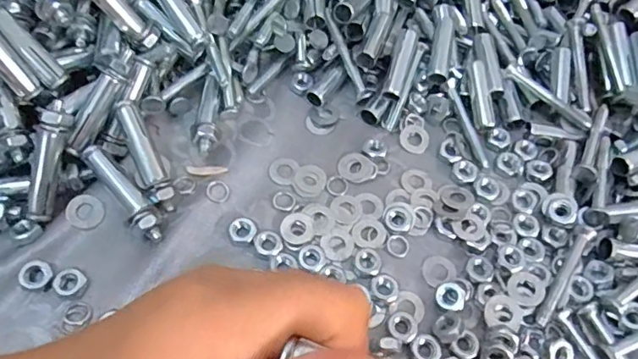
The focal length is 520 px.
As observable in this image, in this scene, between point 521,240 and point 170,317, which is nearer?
point 170,317

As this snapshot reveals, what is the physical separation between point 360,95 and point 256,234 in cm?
10.3

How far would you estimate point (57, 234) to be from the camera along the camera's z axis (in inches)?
9.57

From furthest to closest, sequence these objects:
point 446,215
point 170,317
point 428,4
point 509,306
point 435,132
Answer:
point 428,4 > point 435,132 > point 446,215 > point 509,306 > point 170,317

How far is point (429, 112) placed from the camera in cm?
29.9

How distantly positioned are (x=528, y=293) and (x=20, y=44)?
26.1 cm

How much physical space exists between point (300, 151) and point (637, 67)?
199 mm

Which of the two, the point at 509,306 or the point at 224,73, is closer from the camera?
the point at 509,306

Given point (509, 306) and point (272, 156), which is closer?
point (509, 306)

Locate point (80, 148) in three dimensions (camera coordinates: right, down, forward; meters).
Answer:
(-0.113, -0.015, 0.248)

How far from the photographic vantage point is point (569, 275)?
244mm

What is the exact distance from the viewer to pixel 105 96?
247mm

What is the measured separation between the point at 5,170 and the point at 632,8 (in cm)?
35.5

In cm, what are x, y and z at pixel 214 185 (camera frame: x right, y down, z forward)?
(-5.2, 0.3, 26.0)

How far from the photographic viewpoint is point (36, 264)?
0.231 meters

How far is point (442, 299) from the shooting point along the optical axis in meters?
0.242

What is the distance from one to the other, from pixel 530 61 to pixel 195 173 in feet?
0.676

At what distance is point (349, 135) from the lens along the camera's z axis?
291mm

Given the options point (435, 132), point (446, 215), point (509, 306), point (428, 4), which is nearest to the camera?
point (509, 306)

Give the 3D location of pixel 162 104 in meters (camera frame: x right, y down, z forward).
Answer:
(-0.081, -0.039, 0.272)

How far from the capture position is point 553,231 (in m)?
0.262

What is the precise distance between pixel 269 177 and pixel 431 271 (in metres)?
0.093

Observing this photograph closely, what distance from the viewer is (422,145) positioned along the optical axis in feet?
0.952
